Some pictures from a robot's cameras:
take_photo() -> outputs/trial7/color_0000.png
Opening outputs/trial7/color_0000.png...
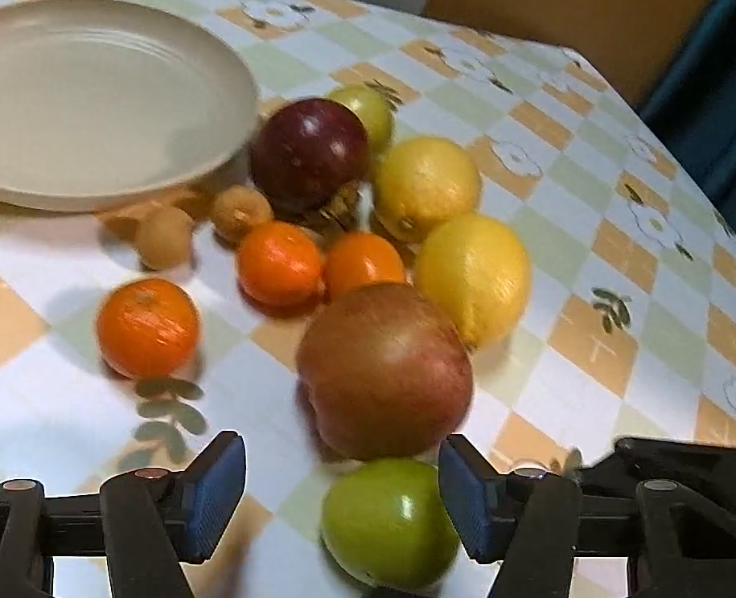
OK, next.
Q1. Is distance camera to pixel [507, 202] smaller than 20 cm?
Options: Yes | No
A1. No

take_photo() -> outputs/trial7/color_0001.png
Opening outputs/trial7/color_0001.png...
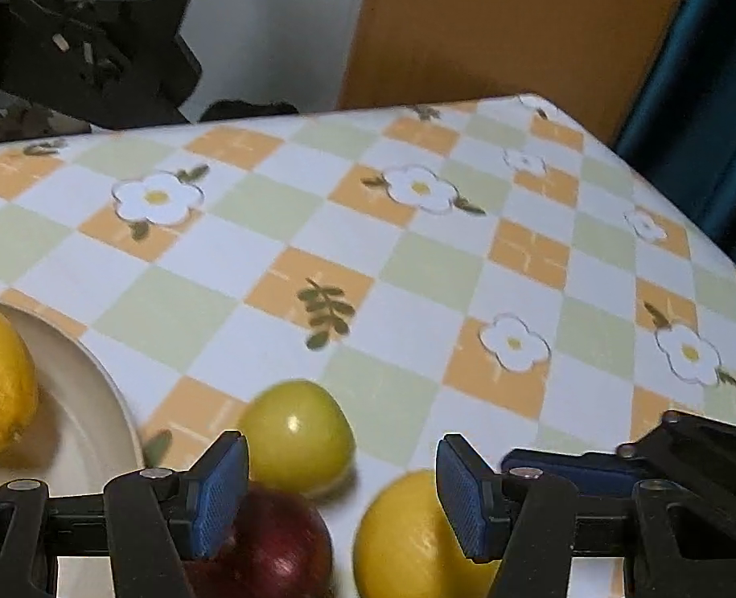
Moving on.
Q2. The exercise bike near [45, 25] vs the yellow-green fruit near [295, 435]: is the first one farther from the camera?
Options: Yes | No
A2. Yes

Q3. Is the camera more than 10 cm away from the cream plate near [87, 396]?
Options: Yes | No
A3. Yes

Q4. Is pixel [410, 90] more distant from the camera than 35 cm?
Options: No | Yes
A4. Yes

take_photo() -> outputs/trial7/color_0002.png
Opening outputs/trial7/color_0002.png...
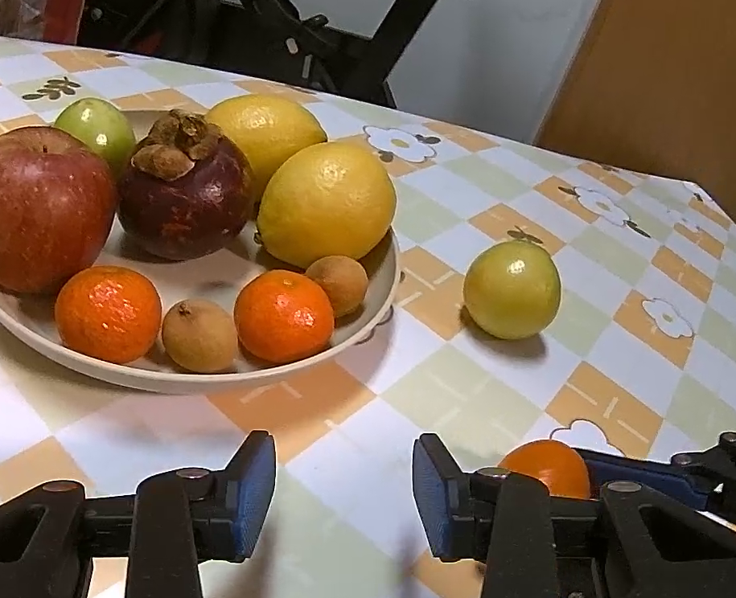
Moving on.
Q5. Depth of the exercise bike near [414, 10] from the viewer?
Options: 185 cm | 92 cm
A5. 92 cm

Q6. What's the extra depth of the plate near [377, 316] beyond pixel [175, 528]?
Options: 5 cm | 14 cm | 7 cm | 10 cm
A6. 14 cm

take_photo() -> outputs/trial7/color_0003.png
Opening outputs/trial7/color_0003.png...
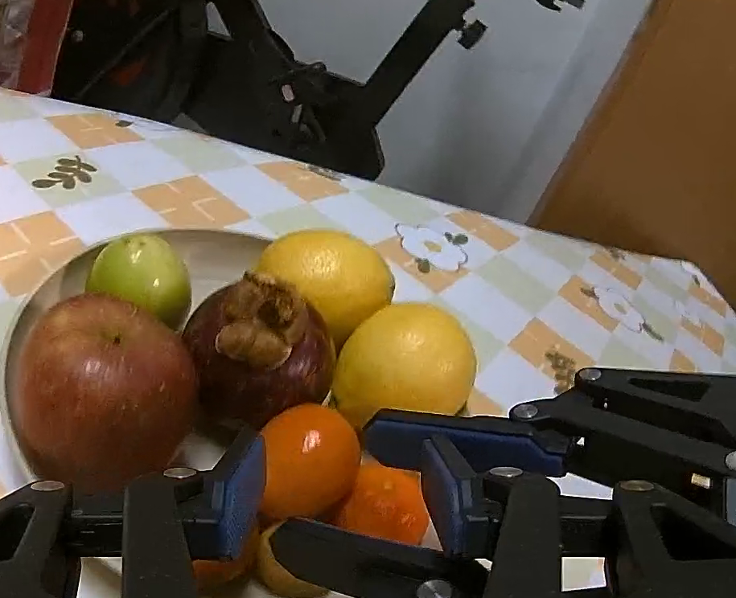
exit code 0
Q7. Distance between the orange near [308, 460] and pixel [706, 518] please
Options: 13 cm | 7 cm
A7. 13 cm

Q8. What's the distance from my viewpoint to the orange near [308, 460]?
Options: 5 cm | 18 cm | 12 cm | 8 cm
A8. 18 cm

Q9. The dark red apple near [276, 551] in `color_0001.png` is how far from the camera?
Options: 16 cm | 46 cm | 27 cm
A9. 16 cm

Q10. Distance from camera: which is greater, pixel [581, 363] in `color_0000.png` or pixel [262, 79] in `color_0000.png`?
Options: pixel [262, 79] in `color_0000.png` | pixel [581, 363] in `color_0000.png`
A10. pixel [262, 79] in `color_0000.png`

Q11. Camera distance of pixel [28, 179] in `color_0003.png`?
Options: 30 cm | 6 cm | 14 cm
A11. 30 cm

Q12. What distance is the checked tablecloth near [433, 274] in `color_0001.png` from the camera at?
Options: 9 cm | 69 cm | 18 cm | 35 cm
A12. 35 cm

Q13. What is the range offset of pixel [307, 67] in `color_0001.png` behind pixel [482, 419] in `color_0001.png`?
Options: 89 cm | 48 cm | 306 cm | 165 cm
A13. 89 cm

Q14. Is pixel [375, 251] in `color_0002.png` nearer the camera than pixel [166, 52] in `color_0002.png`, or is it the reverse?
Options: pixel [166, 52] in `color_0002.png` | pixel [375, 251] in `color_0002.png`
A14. pixel [375, 251] in `color_0002.png`

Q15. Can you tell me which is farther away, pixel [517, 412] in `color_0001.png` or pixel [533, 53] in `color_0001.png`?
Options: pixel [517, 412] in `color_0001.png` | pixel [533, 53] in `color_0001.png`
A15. pixel [533, 53] in `color_0001.png`

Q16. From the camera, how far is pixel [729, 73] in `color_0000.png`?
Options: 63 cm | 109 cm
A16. 63 cm

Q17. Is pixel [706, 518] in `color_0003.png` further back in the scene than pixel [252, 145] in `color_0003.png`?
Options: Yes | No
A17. No

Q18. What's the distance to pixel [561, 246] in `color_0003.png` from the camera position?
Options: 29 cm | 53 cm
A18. 53 cm

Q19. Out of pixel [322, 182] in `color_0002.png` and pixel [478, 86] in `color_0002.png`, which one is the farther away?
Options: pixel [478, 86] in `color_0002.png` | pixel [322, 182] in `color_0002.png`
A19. pixel [478, 86] in `color_0002.png`

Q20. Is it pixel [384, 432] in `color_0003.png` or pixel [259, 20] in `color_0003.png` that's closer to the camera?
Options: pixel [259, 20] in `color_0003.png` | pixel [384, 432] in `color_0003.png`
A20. pixel [384, 432] in `color_0003.png`

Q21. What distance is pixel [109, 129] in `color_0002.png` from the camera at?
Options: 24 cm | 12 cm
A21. 24 cm

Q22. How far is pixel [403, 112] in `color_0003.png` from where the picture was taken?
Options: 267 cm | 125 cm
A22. 125 cm

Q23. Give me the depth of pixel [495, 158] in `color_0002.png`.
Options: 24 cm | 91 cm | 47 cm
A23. 47 cm

